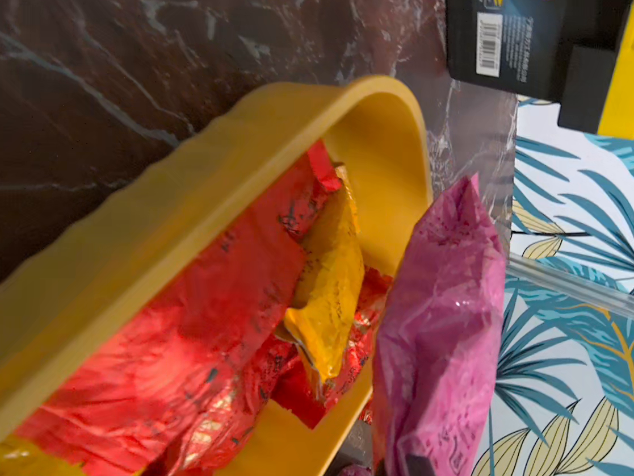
estimated depth of the spot at (404, 270) (centimetres):
10.5
shallower of the spot at (353, 69) and the spot at (196, 298):
spot at (196, 298)
3D distance between the spot at (196, 298) and the spot at (292, 434) (centimetres):
13.0
nearer the camera, the spot at (21, 305) or the spot at (8, 247):
spot at (21, 305)
distance from camera to the spot at (355, 74) (centimetres):
23.7
depth reading for the spot at (292, 434) (centimetres):
22.2
